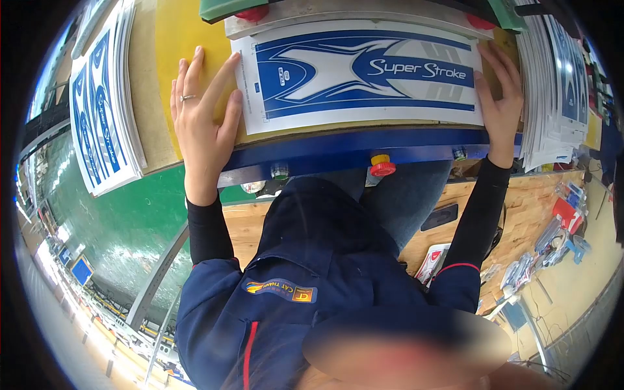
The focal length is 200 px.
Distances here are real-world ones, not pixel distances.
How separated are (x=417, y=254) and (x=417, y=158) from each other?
20.99 inches

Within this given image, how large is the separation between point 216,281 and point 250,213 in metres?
0.41

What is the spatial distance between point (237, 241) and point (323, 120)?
600 millimetres

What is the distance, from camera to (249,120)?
205mm

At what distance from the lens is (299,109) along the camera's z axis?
20.3cm

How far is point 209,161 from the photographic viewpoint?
7.84 inches

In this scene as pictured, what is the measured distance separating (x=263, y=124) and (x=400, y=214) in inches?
15.51

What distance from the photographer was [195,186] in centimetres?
21.2

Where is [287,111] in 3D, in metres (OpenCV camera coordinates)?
(-0.041, -0.095, 0.204)

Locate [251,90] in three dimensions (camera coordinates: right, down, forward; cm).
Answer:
(-8.1, -11.9, 18.8)

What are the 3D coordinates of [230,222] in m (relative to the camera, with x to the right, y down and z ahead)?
(-0.316, 0.081, 0.615)

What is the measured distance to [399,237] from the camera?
0.48 m

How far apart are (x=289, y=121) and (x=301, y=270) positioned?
0.582 feet

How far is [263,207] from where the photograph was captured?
0.59 m

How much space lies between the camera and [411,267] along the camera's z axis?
2.485 ft

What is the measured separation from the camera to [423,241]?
0.68 metres

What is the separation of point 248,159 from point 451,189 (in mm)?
620

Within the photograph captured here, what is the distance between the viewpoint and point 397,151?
31.1 centimetres
